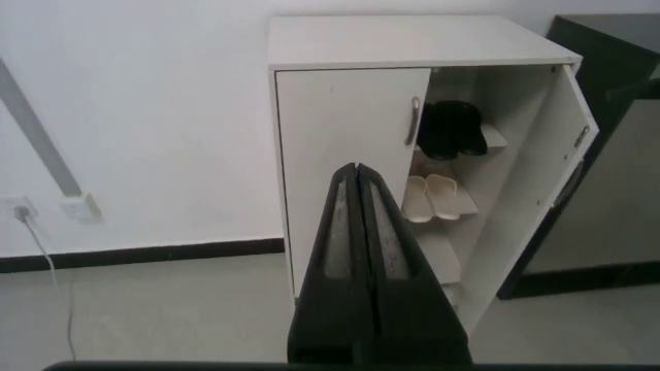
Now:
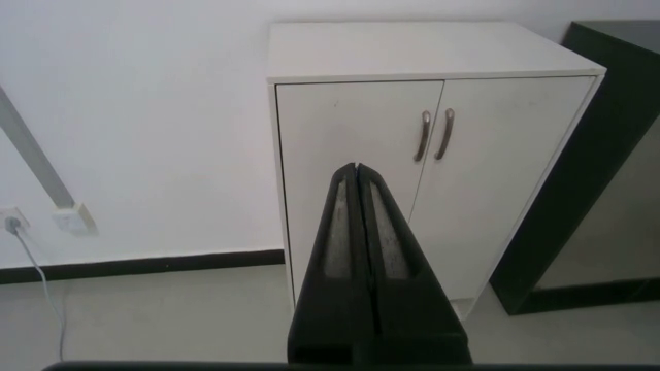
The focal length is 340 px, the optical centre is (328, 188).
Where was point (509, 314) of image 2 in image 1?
[501, 299]
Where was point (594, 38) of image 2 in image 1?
[576, 31]
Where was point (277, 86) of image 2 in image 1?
[277, 72]
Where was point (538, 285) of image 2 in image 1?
[527, 269]
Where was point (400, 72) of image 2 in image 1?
[391, 60]
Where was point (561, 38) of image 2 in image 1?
[546, 31]
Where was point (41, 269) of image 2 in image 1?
[50, 257]
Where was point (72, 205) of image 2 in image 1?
[79, 194]
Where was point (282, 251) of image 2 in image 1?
[281, 240]
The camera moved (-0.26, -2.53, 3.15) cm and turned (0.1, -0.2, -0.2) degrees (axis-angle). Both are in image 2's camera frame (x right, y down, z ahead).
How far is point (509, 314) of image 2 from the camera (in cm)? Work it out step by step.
Same point in image 1: (501, 299)
Lens distortion: small
With the camera's turn undone = (501, 299) rotated by (-0.1, 0.2, 0.2) degrees = (502, 300)
Disparity in y = 300 − 314 = -14 px
Pixels from centre = 300 − 188 = 112 px
Depth = (focal length × move down − pixels from centre × move ahead) / disparity = (340 × (-2.53) − 112 × 3.15) / (-14) = (-860.2 − 352.8) / (-14) = -1213 / (-14) = 86.6 cm
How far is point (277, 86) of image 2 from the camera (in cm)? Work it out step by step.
Same point in image 1: (277, 72)
Lens distortion: small
With the camera's turn undone = (277, 72) rotated by (-0.1, 0.2, 0.2) degrees = (279, 73)
Disparity in y = 73 − 86 = -13 px
Pixels from centre = 73 − 188 = -115 px
Depth = (focal length × move down − pixels from centre × move ahead) / disparity = (340 × (-2.53) − (-115) × 3.15) / (-13) = (-860.2 − (-362.25)) / (-13) = -497.95 / (-13) = 38.3 cm
